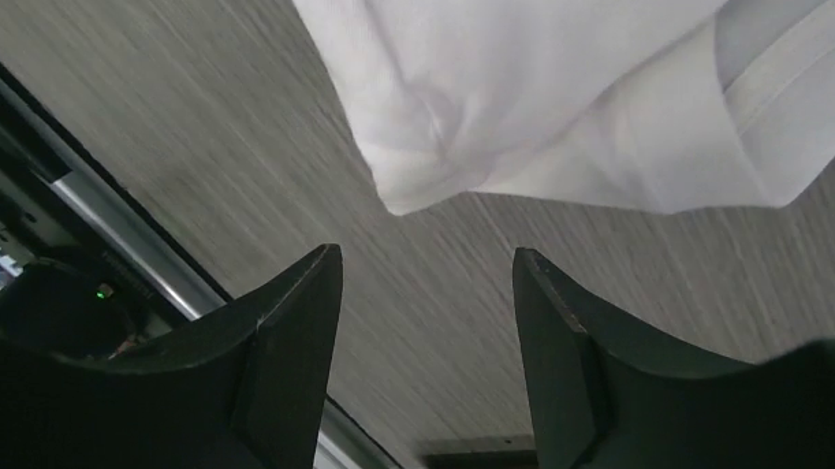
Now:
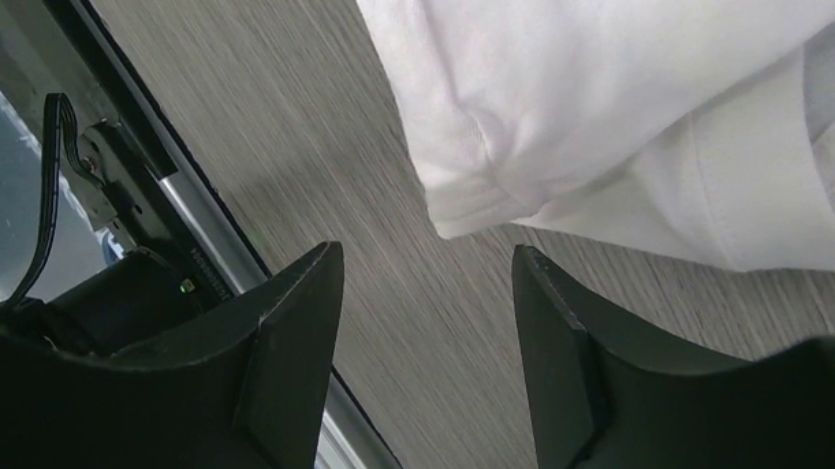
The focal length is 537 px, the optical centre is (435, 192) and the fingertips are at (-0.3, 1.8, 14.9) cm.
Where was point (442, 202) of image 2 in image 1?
[393, 181]
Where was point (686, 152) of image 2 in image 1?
[618, 113]
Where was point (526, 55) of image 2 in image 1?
[469, 35]
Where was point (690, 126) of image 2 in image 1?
[620, 89]
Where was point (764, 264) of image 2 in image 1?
[690, 206]
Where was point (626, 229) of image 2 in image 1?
[566, 186]
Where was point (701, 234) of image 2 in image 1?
[636, 185]
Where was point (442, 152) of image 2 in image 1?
[390, 134]
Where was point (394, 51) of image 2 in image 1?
[333, 39]
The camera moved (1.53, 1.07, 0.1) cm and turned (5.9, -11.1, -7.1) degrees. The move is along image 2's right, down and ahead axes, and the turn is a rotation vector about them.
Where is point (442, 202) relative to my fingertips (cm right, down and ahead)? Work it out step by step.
Same point in image 1: (393, 181)
Lens distortion: small
With the camera's turn undone = (393, 181) rotated by (-5.9, 11.1, 7.1) degrees = (495, 238)
Disparity in x = 495 - 442 = 53 px
Pixels from centre = 495 - 435 = 60 px
Depth = (focal length × move right - pixels from centre × move ahead) / disparity = (537 × 1.53 - 60 × 0.1) / 53 = (821.61 - 6) / 53 = 815.61 / 53 = 15.4 cm
Right of the camera = (x - centre x) × depth / focal length = (442 - 435) × 15.4 / 537 = 0.2 cm
Down from the camera = (y - centre y) × depth / focal length = (202 - 192) × 15.4 / 537 = 0.3 cm
Offset = (right, down, depth) - fingertips = (0.2, 0.3, 15.4) - (-0.3, 1.8, 14.9) = (0.5, -1.5, 0.5) cm
If I closed now, would that point be between the fingertips? maybe
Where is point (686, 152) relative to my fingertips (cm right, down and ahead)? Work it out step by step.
Same point in image 1: (618, 113)
Lens distortion: small
With the camera's turn undone = (618, 113) rotated by (-5.9, 11.1, 7.1) degrees = (748, 196)
Disparity in x = 748 - 686 = 62 px
Pixels from centre = 748 - 435 = 313 px
Depth = (focal length × move right - pixels from centre × move ahead) / disparity = (537 × 1.53 - 313 × 0.1) / 62 = (821.61 - 31.3) / 62 = 790.31 / 62 = 12.7 cm
Right of the camera = (x - centre x) × depth / focal length = (686 - 435) × 12.7 / 537 = 5.9 cm
Down from the camera = (y - centre y) × depth / focal length = (152 - 192) × 12.7 / 537 = -0.9 cm
Offset = (right, down, depth) - fingertips = (5.9, -0.9, 12.7) - (-0.3, 1.8, 14.9) = (6.2, -2.7, -2.2) cm
If I closed now, would that point be between the fingertips? no
